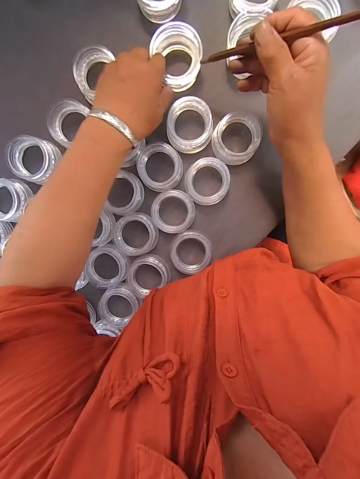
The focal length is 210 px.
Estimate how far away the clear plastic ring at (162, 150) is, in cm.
30.7
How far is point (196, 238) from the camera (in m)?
0.309
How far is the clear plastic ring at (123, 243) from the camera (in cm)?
32.2
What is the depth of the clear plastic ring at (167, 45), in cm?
28.2
